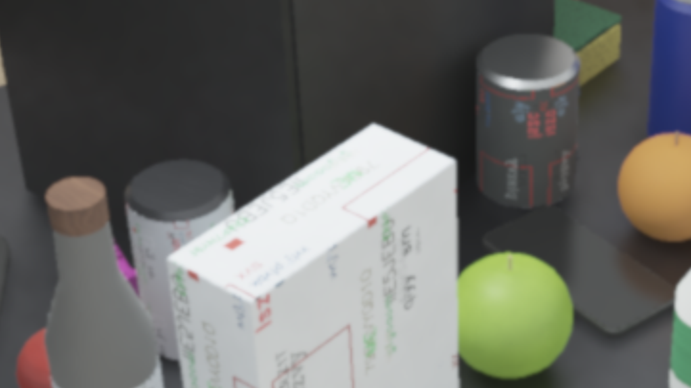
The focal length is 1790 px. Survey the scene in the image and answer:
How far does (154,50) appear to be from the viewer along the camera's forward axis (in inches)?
46.68

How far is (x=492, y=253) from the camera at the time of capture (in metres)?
1.26

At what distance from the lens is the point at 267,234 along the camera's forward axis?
0.94 metres

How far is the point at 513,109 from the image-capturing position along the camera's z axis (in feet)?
4.13

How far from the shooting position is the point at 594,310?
119.8 cm
